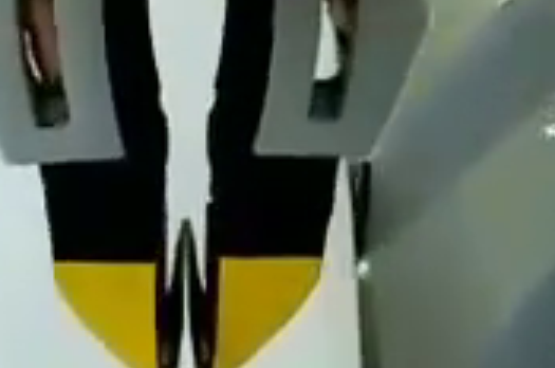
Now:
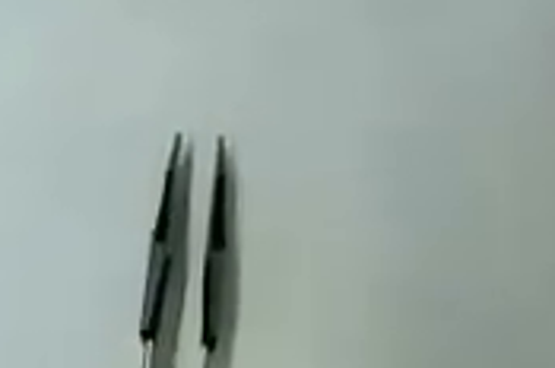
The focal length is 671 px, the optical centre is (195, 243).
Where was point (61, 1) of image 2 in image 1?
out of view
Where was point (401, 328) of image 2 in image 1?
out of view
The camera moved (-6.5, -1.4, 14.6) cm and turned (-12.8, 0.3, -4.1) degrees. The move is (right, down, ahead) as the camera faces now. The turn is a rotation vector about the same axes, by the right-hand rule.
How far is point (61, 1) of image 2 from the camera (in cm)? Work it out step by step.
Same point in image 1: out of view, so can't triangulate
Estimated depth ≈ 16.6 cm
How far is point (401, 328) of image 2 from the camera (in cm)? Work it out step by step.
Same point in image 1: out of view, so can't triangulate
Estimated depth ≈ 14.0 cm
